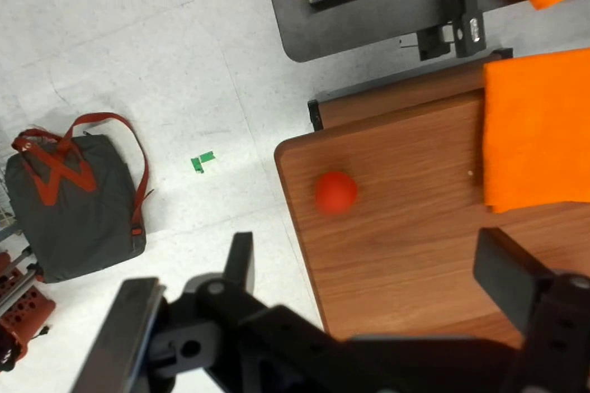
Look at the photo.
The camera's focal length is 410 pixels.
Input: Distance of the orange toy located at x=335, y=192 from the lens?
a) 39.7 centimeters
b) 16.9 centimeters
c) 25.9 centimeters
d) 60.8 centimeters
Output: a
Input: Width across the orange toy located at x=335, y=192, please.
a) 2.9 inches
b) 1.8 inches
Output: b
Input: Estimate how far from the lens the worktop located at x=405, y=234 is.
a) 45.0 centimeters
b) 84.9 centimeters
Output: a
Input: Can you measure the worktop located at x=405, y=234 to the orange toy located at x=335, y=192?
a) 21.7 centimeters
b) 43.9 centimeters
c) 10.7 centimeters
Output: c
